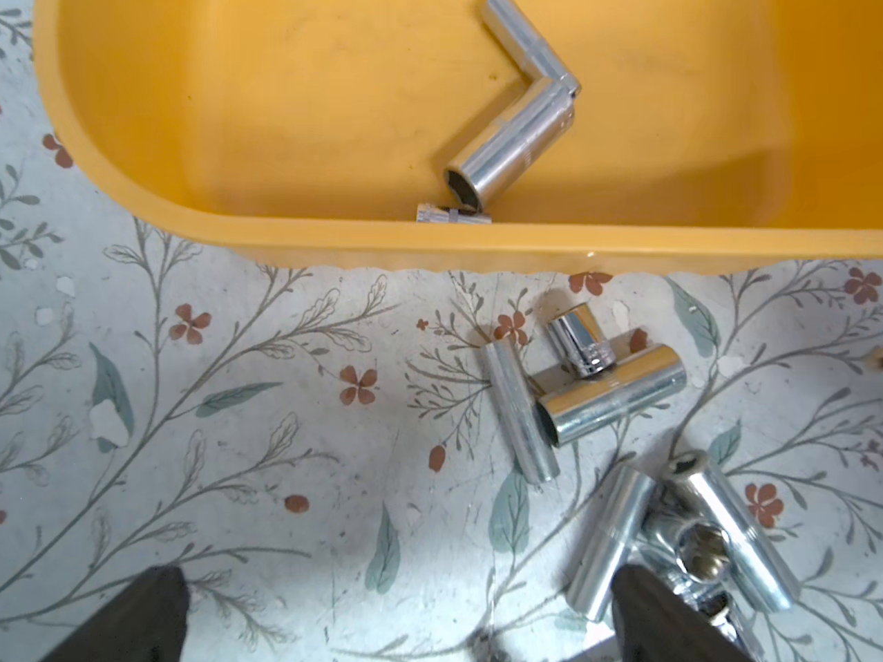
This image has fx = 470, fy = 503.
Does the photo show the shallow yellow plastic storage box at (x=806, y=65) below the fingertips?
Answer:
Nope
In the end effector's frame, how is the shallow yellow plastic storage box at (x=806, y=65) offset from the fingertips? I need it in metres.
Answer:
0.147 m right; 0.092 m up; 0.132 m forward
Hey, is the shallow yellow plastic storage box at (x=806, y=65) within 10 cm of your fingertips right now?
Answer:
Nope
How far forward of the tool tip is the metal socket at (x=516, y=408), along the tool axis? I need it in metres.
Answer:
0.068 m
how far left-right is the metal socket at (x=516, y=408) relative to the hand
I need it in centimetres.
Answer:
3.6 cm right
